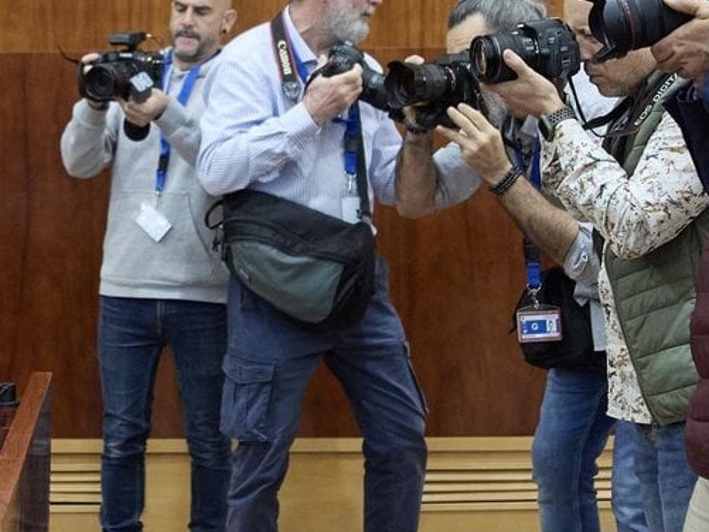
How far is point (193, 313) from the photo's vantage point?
129 inches

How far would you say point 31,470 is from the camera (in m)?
2.02

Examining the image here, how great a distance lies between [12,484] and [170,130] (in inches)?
61.8

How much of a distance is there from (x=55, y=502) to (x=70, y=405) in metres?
0.24

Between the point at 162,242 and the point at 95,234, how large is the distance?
0.41 m

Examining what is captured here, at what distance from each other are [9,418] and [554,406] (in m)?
1.12

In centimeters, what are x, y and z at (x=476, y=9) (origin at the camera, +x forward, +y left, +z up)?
(290, -24, 50)

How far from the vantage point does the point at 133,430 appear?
332 cm

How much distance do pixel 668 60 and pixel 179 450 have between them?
2.19 meters

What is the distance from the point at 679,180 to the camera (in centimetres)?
209

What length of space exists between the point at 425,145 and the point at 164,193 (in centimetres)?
65

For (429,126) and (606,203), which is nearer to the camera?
(606,203)

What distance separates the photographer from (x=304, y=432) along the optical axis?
3639mm

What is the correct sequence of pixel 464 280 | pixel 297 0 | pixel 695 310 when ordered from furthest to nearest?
pixel 464 280 > pixel 297 0 > pixel 695 310

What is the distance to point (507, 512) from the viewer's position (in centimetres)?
368

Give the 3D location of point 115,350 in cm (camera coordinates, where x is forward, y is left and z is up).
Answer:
(332, 54, -19)

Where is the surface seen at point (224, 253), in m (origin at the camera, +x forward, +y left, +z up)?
(2.99, 0.26, 0.02)

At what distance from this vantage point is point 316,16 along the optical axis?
3.06 m

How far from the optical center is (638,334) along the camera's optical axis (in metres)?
2.25

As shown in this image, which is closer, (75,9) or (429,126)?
(429,126)

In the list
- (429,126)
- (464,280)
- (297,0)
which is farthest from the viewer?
(464,280)

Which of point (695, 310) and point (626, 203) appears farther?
point (626, 203)

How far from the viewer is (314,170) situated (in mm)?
3009
